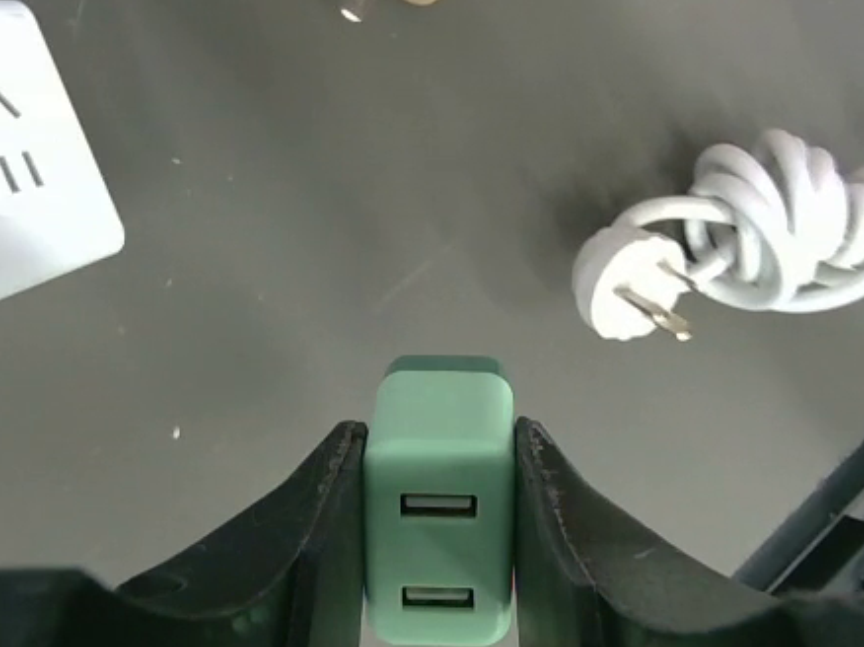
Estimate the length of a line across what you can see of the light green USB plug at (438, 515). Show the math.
Physical size ≈ 5.3 cm
Endpoints: (438, 358), (438, 644)
Size in the image = 644 - 358 = 286 px
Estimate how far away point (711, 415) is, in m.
0.30
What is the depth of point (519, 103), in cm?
24.9
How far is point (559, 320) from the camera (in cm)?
26.8
